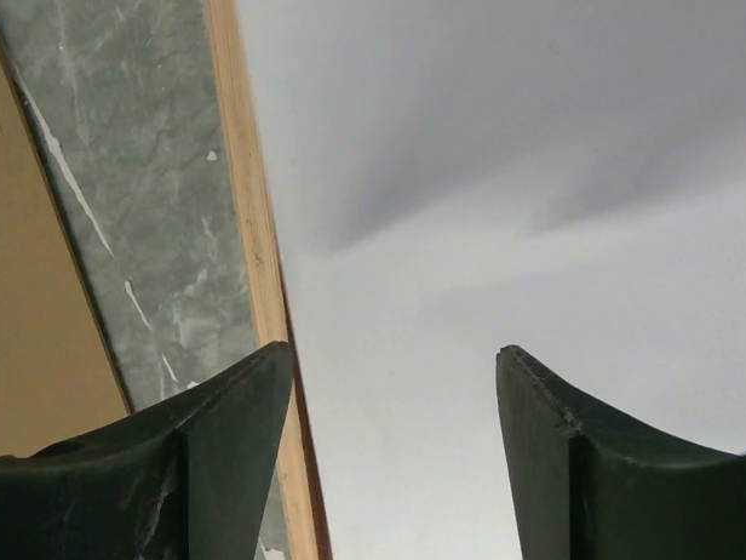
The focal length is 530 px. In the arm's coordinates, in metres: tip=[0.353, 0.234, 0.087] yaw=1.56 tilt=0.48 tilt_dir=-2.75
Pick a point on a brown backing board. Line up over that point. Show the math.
Brown backing board: at (3, 378)
Where the gripper would land: (438, 258)
Error right in the picture ≈ -0.237 m
Error up in the picture ≈ -0.083 m
Picture right, in the arm's axes = (cos(yaw), sin(yaw)) = (cos(1.56), sin(1.56)) = (0.011, 1.000)
Picture up, in the arm's axes = (-sin(yaw), cos(yaw)) = (-1.000, 0.011)
Move = error right × picture right + error up × picture up = -0.237 × (0.011, 1.000) + (-0.083) × (-1.000, 0.011) = (0.080, -0.238) m
New position = tip + move = (0.353, 0.234) + (0.080, -0.238) = (0.433, -0.004) m
Length of the move = √(0.080² + (-0.238)²) = 0.251 m
Already lined up (within 0.02 m)? 0.251 ≥ 0.02, so no
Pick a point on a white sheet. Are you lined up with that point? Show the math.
White sheet: at (591, 181)
Where the gripper would land: (438, 258)
Error right in the picture ≈ 0.057 m
Error up in the picture ≈ 0.035 m
Picture right, in the arm's axes = (cos(yaw), sin(yaw)) = (cos(1.56), sin(1.56)) = (0.011, 1.000)
Picture up, in the arm's axes = (-sin(yaw), cos(yaw)) = (-1.000, 0.011)
Move = error right × picture right + error up × picture up = 0.057 × (0.011, 1.000) + 0.035 × (-1.000, 0.011) = (-0.034, 0.057) m
New position = tip + move = (0.353, 0.234) + (-0.034, 0.057) = (0.319, 0.291) m
Length of the move = √((-0.034)² + 0.057²) = 0.066 m
Lined up (within 0.02 m)? 0.066 ≥ 0.02, so no
